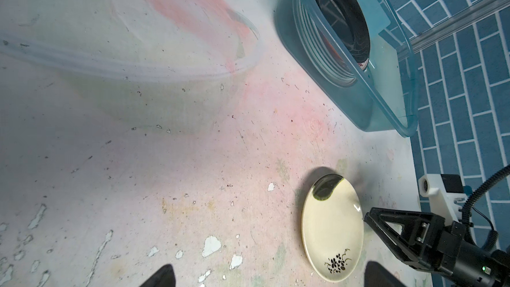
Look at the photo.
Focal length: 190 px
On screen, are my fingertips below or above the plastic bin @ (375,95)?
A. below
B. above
A
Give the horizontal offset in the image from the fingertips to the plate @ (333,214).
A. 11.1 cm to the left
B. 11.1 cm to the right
B
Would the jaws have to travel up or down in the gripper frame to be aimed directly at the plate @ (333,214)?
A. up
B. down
B
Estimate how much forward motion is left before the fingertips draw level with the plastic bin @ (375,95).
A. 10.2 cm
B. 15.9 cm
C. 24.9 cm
C
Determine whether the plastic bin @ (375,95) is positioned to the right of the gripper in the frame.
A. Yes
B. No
A
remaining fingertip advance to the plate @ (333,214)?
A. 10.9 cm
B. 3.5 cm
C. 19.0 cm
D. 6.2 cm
C
